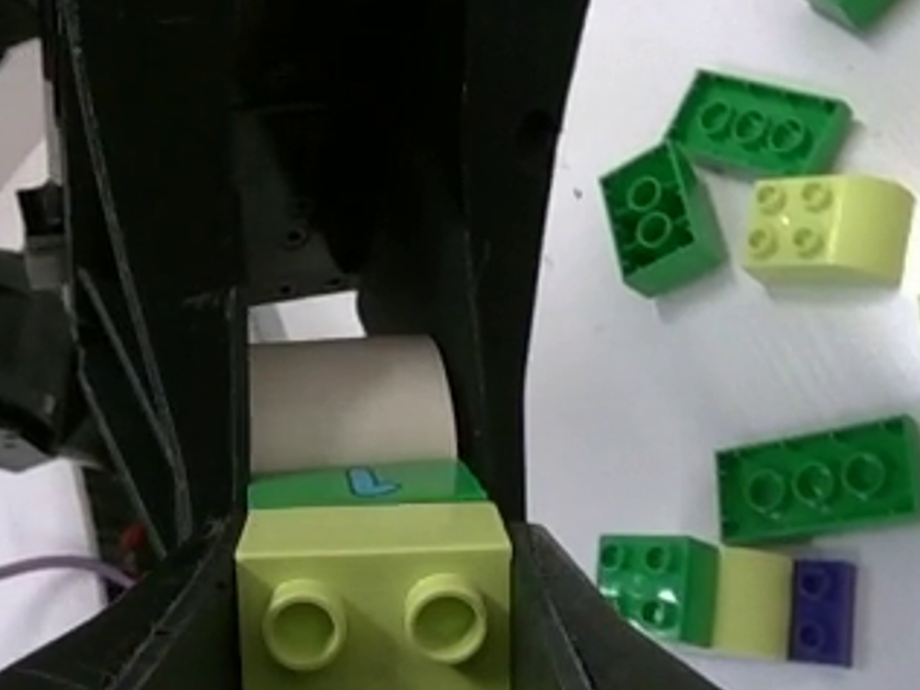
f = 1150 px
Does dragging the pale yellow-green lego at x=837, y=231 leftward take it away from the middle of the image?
no
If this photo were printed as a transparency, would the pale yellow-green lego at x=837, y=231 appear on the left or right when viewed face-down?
left
